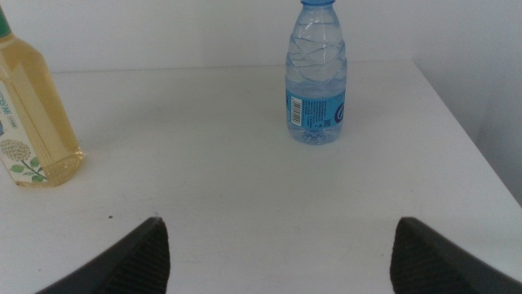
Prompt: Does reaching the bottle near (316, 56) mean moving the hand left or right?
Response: Right

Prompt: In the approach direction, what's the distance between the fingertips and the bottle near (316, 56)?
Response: 269 mm

